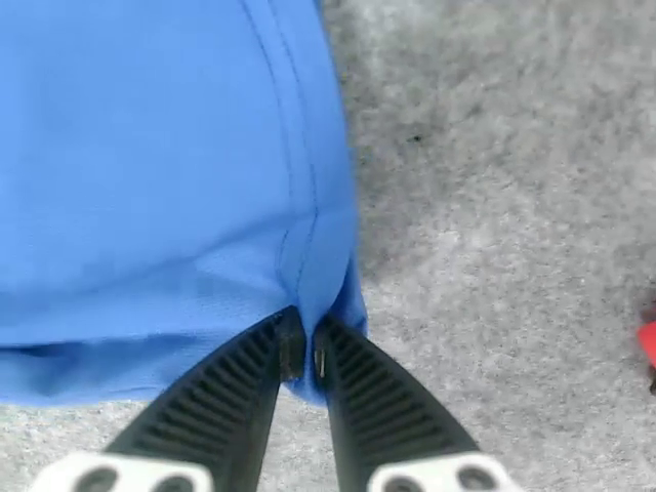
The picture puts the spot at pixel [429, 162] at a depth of 145 mm.
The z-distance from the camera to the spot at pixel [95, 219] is 143 mm.
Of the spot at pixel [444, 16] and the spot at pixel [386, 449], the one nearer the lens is the spot at pixel [386, 449].
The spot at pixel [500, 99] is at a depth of 137 mm.
